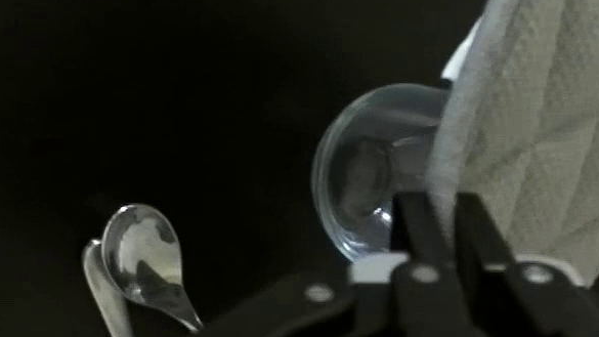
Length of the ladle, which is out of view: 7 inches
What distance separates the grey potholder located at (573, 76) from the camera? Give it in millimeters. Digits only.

196

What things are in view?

Two spoon-like utensils, a clear round container, a quilted grey cloth, and a black gripper.

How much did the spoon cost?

Can't tell from the photo.

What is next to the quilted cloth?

A clear glass bowl or cup is next to the quilted cloth, partly covered by it.

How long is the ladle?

7 inches

